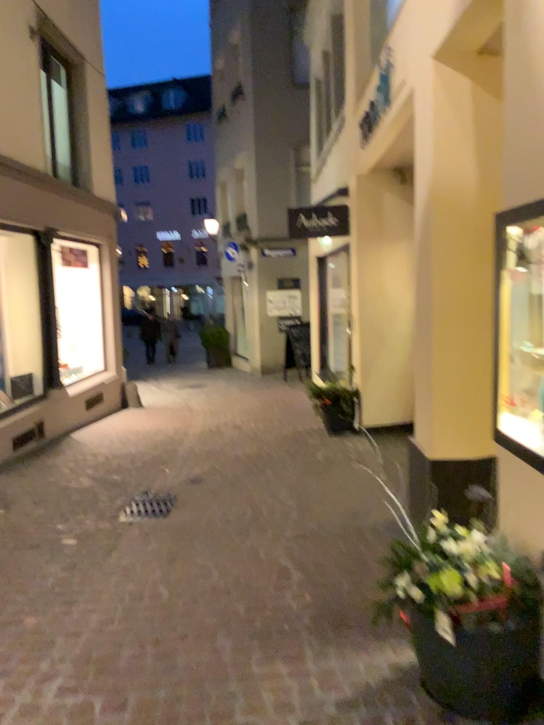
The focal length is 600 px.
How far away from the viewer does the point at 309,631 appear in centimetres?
262

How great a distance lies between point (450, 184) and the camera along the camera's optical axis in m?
3.31

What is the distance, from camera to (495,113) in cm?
321

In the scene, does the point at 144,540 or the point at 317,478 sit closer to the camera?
the point at 144,540

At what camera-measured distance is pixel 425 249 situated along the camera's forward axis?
3.48 m

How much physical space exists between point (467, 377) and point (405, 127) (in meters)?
1.56

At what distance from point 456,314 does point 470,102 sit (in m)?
1.15

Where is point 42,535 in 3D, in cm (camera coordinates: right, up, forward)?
(-148, -117, 387)

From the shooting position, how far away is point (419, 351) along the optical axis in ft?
12.1

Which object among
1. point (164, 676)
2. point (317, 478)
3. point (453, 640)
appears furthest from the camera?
point (317, 478)

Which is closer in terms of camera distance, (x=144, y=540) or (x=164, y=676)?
(x=164, y=676)

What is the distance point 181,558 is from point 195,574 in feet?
0.88

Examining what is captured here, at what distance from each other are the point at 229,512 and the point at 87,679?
1864 mm

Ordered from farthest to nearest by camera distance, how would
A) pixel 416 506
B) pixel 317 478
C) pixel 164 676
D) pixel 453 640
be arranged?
pixel 317 478 → pixel 416 506 → pixel 164 676 → pixel 453 640

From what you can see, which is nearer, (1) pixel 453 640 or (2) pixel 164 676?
(1) pixel 453 640

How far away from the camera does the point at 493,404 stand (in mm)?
2744

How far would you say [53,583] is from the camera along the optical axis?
10.5 ft

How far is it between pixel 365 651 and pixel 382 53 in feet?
12.2

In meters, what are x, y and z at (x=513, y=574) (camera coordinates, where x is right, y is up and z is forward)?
(0.82, -0.75, 2.03)

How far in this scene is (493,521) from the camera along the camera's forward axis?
2549 mm

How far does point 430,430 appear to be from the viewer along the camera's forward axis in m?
3.63

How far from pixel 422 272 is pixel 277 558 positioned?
1865 millimetres

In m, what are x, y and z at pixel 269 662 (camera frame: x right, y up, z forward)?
(-0.01, -1.24, 2.39)
